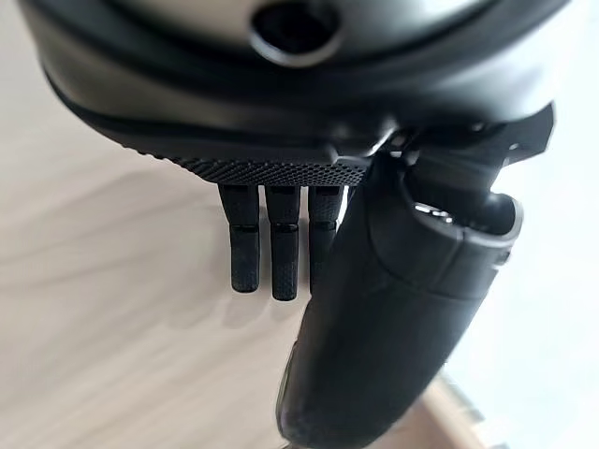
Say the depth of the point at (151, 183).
12.0 centimeters

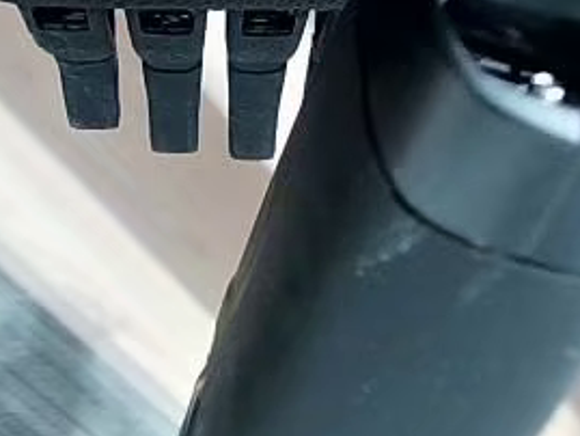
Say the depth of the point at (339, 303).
6.7 centimeters

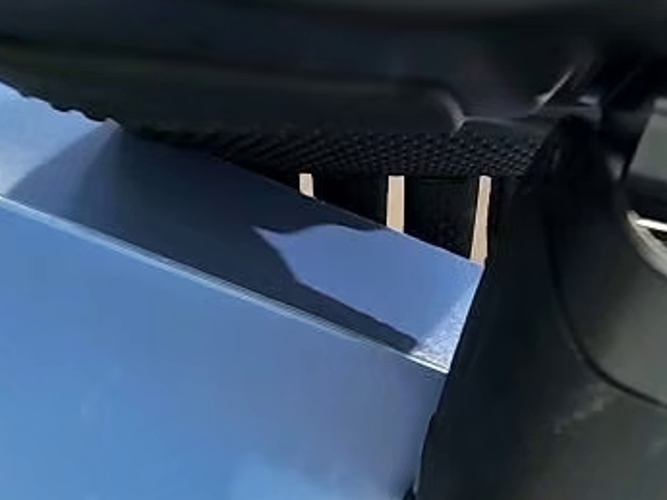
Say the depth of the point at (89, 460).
10.3 centimeters

